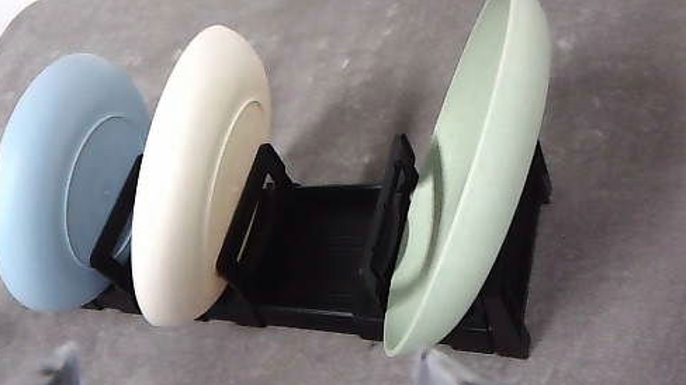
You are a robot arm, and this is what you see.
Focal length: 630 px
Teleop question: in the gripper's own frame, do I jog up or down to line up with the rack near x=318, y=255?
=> down
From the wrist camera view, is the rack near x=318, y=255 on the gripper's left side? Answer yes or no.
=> no
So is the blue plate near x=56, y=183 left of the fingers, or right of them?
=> left
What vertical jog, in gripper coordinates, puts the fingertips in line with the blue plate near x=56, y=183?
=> 43 mm down
